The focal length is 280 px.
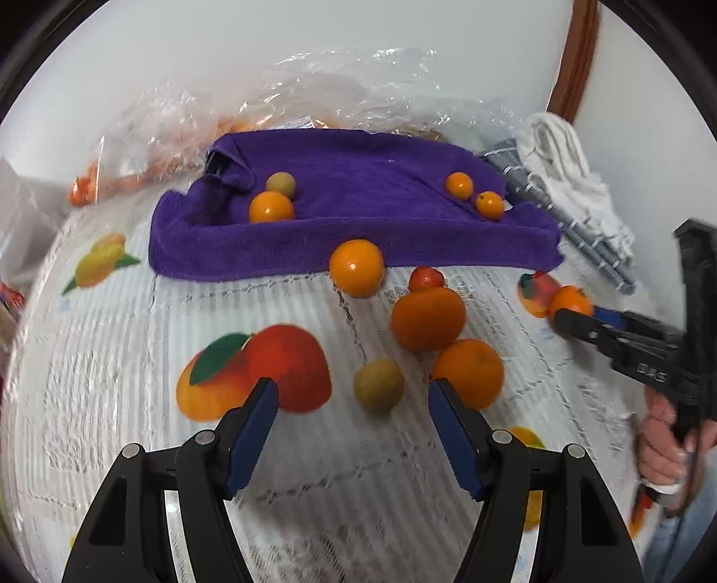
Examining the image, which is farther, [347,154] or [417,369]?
[347,154]

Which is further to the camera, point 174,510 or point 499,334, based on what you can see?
point 499,334

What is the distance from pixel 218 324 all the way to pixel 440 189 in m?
0.260

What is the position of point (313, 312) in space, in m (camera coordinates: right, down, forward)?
(-0.024, 0.000, 0.161)

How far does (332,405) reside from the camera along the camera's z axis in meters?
0.129

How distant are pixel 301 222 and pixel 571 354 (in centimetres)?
22.4

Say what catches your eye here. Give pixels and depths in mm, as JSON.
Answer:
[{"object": "small red fruit", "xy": [426, 278], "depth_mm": 165}, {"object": "small greenish fruit", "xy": [379, 385], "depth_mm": 119}]

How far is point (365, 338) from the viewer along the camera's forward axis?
15.6cm

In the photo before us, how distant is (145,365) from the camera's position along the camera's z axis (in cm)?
12.0

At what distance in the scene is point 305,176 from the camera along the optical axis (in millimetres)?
253

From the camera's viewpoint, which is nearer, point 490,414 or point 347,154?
point 490,414

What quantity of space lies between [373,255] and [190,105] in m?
0.301

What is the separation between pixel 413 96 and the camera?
30.4 cm

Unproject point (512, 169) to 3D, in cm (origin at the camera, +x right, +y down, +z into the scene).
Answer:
(24.3, -21.8, 33.3)

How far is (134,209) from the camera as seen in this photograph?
20.0cm

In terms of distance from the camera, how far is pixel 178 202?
138 millimetres

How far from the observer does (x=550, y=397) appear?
0.477 feet

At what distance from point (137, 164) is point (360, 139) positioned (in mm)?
266
